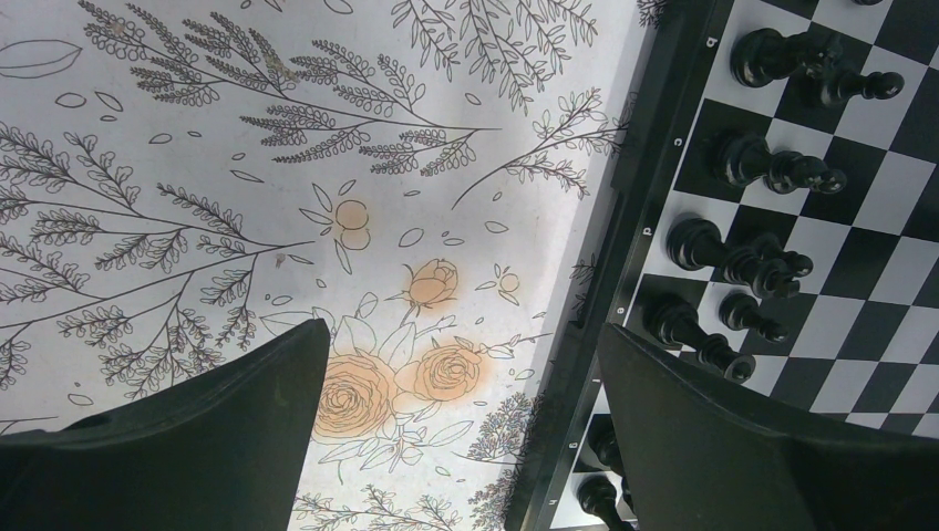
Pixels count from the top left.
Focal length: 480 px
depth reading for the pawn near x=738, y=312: 19 cm
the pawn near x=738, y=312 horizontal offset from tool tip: 11 cm right
